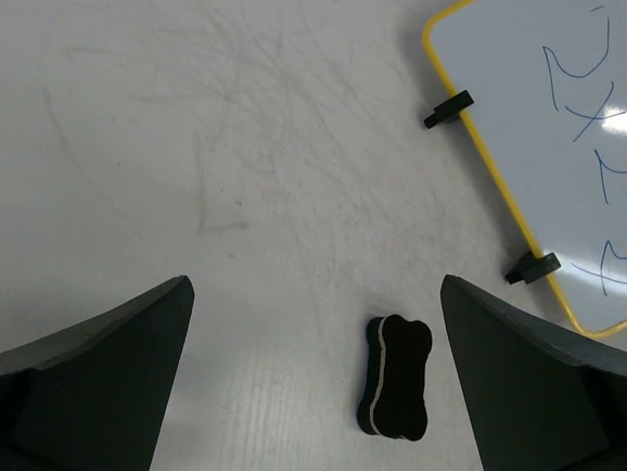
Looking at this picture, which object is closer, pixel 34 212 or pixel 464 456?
pixel 34 212

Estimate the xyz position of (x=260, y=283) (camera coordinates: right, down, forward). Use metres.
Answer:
(-0.030, 0.028, 0.245)

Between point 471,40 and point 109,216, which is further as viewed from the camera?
point 471,40

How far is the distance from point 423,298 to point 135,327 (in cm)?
22.6

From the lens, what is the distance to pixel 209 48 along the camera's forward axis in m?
0.270

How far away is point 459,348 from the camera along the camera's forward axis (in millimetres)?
130

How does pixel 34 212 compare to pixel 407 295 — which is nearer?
pixel 34 212

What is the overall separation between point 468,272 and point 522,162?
0.103 metres

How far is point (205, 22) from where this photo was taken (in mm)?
274

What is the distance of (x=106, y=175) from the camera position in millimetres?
223

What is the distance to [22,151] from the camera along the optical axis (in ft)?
0.682

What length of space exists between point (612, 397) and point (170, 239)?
0.207 metres

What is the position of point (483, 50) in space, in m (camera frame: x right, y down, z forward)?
(0.138, -0.150, 0.342)

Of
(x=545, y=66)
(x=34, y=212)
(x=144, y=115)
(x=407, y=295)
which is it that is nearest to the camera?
(x=34, y=212)

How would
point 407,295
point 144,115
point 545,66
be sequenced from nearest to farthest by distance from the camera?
point 144,115, point 407,295, point 545,66

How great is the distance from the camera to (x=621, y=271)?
335 millimetres

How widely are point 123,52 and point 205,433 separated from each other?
0.699 feet

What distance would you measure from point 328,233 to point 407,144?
10.8 centimetres

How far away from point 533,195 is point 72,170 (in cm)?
32.4

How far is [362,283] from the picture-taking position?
0.902ft

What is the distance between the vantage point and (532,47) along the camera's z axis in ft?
1.111

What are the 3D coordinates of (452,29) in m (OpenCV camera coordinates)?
(0.114, -0.168, 0.345)

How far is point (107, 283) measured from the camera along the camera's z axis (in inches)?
8.24
